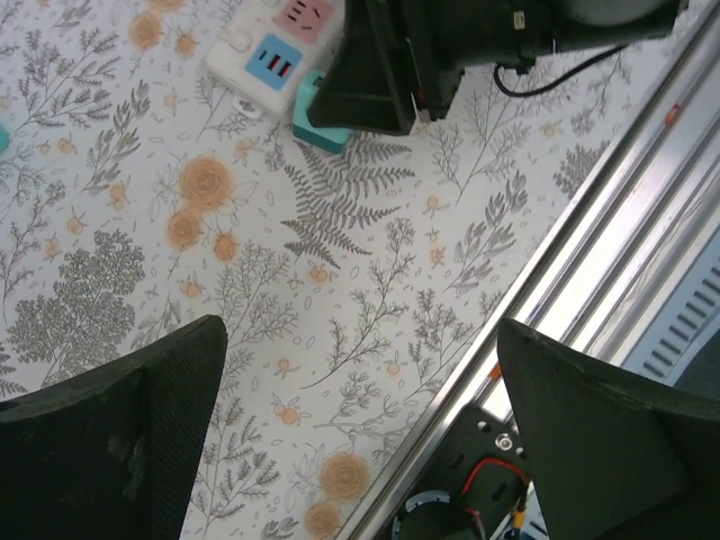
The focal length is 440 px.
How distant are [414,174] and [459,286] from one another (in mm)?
96

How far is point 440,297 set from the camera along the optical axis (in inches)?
13.87

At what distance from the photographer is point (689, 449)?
61mm

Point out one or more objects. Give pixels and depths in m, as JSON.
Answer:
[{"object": "socket", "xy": [276, 51], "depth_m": 0.333}, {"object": "metal rail", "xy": [630, 236], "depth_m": 0.342}]

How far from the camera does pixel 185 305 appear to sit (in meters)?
0.369

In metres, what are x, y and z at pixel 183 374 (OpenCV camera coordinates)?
(-0.045, 0.027, 0.114)

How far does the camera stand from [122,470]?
0.086 metres

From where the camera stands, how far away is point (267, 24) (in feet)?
1.096

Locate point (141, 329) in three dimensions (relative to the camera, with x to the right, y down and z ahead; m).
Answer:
(-0.182, 0.049, 0.371)

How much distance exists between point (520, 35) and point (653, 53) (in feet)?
0.686

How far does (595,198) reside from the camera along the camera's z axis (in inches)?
13.55

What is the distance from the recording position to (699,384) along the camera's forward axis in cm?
33.7

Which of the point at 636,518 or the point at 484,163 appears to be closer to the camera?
the point at 636,518

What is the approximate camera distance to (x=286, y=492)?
36.1cm

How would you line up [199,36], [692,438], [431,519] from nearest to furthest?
1. [692,438]
2. [431,519]
3. [199,36]

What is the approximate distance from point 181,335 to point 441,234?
10.35 inches

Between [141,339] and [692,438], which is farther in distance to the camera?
[141,339]

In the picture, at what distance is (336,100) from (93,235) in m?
0.246
